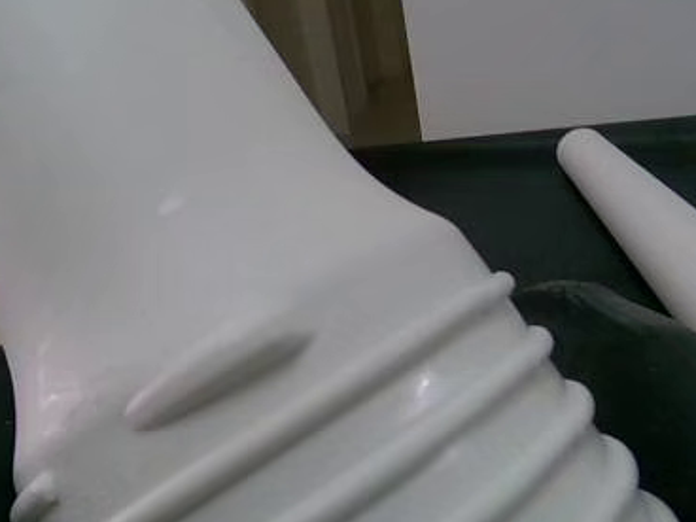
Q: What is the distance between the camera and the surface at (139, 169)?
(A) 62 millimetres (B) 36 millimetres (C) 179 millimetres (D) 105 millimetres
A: A
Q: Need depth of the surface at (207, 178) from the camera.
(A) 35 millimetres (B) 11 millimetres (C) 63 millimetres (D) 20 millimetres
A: C
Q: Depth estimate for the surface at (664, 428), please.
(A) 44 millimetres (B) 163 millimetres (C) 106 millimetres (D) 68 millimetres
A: D
